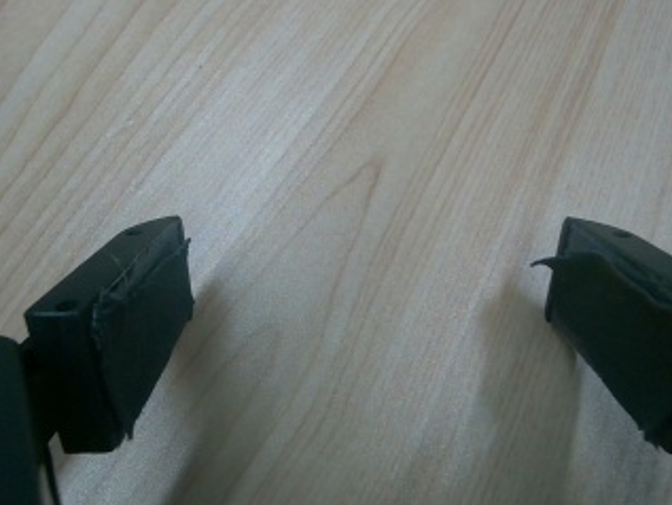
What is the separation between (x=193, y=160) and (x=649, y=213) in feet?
0.378

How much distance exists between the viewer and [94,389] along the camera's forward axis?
0.204 ft

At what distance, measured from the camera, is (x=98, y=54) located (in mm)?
133

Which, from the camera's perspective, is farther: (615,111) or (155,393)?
(615,111)

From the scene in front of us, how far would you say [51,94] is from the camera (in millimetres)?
127

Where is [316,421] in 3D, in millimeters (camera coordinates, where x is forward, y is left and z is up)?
(93, 4, -34)

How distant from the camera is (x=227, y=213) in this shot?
0.367 ft

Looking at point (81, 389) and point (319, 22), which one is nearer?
point (81, 389)

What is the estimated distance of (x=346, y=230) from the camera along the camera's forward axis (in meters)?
0.110

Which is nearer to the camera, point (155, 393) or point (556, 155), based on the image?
point (155, 393)

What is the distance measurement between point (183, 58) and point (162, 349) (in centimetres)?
9.1

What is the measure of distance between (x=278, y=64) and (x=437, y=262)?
73 mm

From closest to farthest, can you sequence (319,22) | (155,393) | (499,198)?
(155,393)
(499,198)
(319,22)

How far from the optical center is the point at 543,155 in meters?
0.120

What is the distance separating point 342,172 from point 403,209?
0.018m

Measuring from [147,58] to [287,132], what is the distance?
50 mm

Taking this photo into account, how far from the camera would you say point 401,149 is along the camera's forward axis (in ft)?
0.395

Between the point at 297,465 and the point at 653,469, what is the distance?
70mm

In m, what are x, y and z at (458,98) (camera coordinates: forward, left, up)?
(0.128, -0.034, 0.043)

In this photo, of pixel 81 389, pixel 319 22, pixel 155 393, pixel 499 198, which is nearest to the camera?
pixel 81 389

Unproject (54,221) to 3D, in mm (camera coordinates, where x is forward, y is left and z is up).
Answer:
(110, 68, 7)

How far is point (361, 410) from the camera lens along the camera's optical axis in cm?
9.4

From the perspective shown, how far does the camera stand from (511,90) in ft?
0.424
